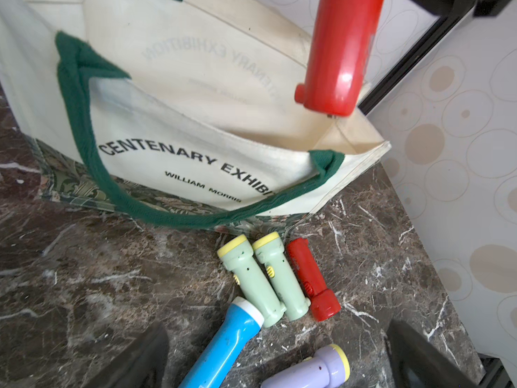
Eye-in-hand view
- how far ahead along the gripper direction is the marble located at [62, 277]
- Approx. 13.2cm
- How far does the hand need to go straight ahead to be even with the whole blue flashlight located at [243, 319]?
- Approx. 13.1cm
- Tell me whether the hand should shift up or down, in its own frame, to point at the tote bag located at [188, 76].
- Up
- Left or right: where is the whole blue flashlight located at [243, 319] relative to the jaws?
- Left
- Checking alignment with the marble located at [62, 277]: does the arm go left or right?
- Left
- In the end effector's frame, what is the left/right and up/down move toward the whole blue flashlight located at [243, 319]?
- Left 4.0cm, then down 15.8cm
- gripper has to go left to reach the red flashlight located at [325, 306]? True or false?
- False
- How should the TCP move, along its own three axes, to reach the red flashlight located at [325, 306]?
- Right 7.3cm, then down 20.1cm, then forward 18.6cm
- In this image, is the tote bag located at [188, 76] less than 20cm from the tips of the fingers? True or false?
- False
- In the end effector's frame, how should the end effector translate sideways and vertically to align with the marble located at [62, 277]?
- Left 23.4cm, then down 9.6cm
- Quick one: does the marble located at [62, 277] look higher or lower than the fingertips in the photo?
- Higher
